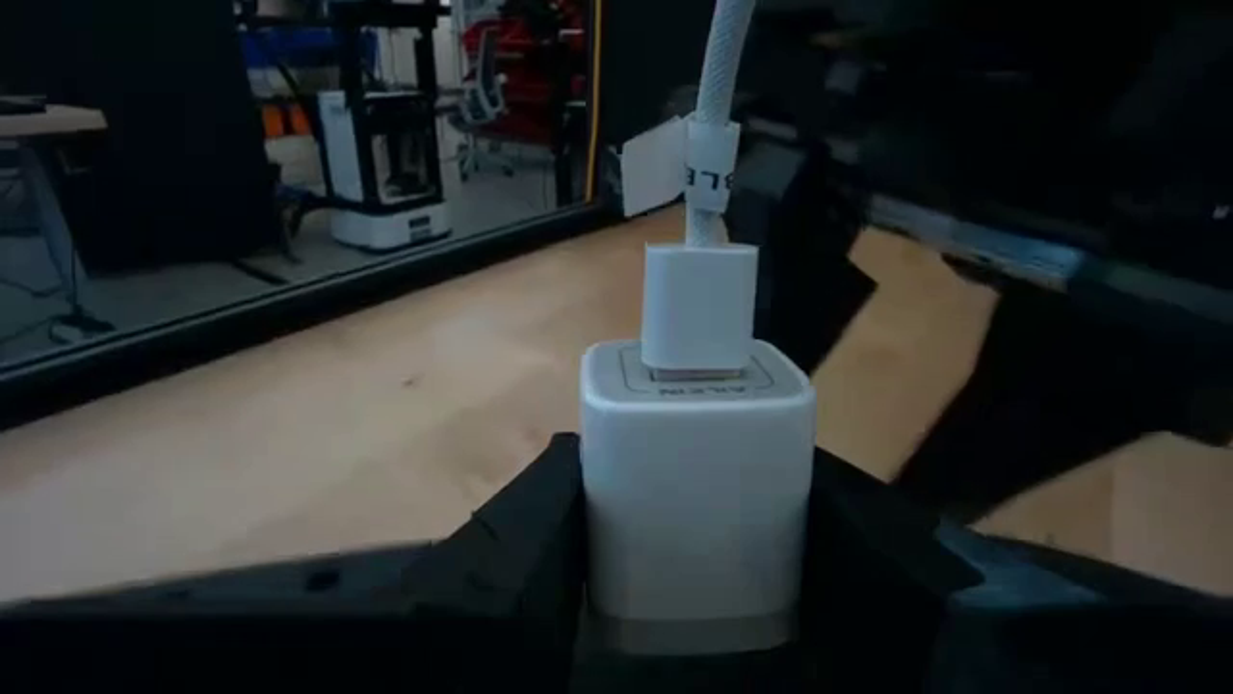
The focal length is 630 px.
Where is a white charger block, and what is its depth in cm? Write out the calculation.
Position in the image: (696, 444)
Endpoints: (697, 380), (697, 652)
Size in the image = 652 - 380 = 272 px
Actual size ~ 3.8 cm
Distance from the camera = focal length * actual size / size in the image = 630 * 3.8 / 272 = 8.8 cm
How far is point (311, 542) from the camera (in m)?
0.197
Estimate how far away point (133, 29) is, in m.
2.286
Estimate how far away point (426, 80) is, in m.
2.777
